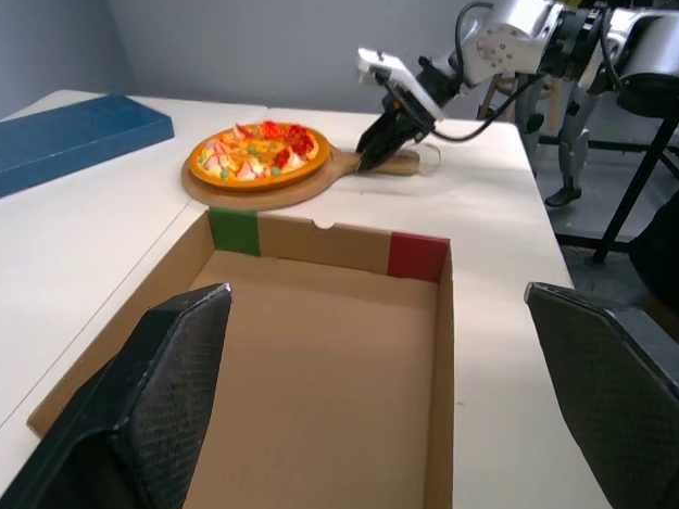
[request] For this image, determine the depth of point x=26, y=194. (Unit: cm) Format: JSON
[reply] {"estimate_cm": 50.3}
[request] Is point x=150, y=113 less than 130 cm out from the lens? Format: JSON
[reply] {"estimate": true}
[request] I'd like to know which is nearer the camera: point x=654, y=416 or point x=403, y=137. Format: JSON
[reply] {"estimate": "point x=654, y=416"}
